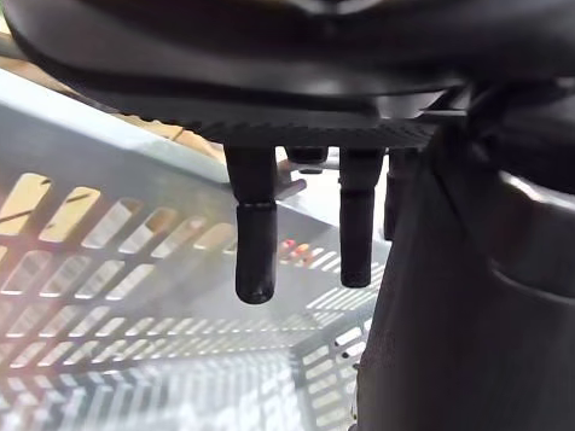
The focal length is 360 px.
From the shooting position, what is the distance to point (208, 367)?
308 mm

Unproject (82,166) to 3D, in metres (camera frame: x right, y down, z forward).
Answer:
(-0.068, -0.017, 0.131)

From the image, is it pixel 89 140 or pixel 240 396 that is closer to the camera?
pixel 89 140

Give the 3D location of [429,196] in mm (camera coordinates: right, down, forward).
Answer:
(25, -3, 60)

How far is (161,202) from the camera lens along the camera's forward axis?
0.154m

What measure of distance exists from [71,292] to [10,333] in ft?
0.145

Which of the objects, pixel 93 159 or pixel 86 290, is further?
pixel 86 290

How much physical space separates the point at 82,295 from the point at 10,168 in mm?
84

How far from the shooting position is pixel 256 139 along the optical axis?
91 mm

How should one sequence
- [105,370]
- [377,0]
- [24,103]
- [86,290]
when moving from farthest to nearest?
1. [105,370]
2. [86,290]
3. [24,103]
4. [377,0]

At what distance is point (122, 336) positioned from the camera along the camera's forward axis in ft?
0.781

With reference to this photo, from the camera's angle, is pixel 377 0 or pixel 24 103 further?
pixel 24 103

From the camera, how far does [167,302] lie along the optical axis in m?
0.216

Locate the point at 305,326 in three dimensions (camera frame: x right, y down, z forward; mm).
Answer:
(16, 98, 318)

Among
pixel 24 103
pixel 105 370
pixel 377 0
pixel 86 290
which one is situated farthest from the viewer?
pixel 105 370

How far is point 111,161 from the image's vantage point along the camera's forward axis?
0.431ft

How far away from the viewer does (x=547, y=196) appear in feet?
0.139

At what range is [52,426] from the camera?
23.9cm

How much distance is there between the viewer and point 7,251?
6.01 inches

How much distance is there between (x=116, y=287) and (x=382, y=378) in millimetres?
158

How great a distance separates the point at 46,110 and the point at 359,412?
0.120 metres

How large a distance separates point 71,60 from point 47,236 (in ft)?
0.388

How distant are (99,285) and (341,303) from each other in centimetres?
17.7
